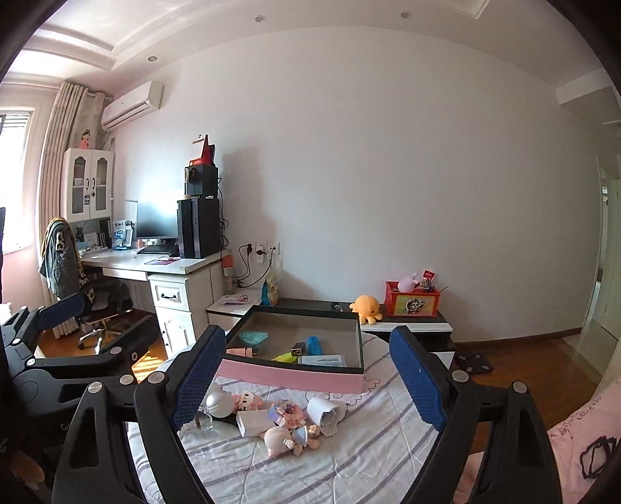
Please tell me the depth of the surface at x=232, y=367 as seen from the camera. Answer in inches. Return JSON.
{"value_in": 16.0}
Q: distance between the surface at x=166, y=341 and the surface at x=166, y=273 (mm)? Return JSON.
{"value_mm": 473}
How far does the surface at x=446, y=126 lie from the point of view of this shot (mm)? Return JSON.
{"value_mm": 1266}
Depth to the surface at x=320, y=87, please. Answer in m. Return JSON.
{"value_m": 1.347}
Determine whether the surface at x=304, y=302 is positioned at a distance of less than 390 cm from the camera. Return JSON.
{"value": true}
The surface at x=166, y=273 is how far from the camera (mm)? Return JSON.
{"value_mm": 1188}
